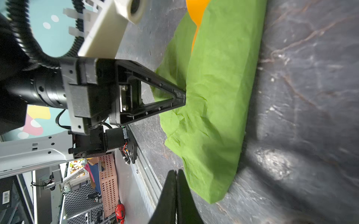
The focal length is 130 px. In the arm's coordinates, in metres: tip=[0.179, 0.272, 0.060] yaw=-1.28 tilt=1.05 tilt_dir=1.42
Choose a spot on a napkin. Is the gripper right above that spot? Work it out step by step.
Napkin: pixel (219, 116)
Where the gripper would land: (202, 168)
Error right in the picture ≈ 0.012 m
Error up in the picture ≈ 0.043 m
Picture right, in the arm's axes = (cos(yaw), sin(yaw)) = (cos(-1.28), sin(-1.28)) = (0.287, -0.958)
Picture up, in the arm's axes = (-sin(yaw), cos(yaw)) = (0.958, 0.287)
Move = error right × picture right + error up × picture up = 0.012 × (0.287, -0.958) + 0.043 × (0.958, 0.287) = (0.045, 0.001) m
Target = tip + move = (0.179, 0.272) + (0.045, 0.001) = (0.224, 0.273) m
Distance to move = √(0.045² + 0.001²) = 0.045 m
Lined up (within 0.02 m)? 0.045 ≥ 0.02, so no
